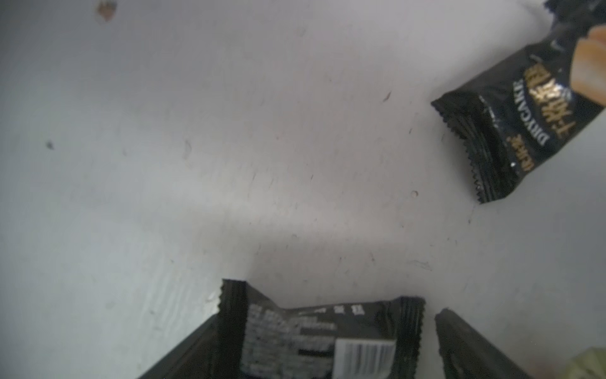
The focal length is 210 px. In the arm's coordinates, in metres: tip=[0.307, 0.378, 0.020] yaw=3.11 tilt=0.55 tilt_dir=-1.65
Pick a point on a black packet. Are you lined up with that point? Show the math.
Black packet: at (516, 112)
Spot straight below the gripper: (324, 319)
Gap right in the picture ~ 0.081 m
Gap up in the picture ~ 0.085 m
Picture right, in the arm's axes = (cos(yaw), sin(yaw)) = (cos(3.11), sin(3.11)) = (-1.000, 0.032)
Picture up, in the arm's axes = (-sin(yaw), cos(yaw)) = (-0.032, -1.000)
Move = gap right * picture right + gap up * picture up = 0.081 * (-1.000, 0.032) + 0.085 * (-0.032, -1.000) = (-0.084, -0.082) m
Goal = tip + move = (0.307, 0.378) + (-0.084, -0.082) = (0.223, 0.296) m
Length of the move = sqrt((-0.084)**2 + (-0.082)**2) = 0.117 m
Lined up (within 0.02 m)? 0.117 >= 0.02, so no
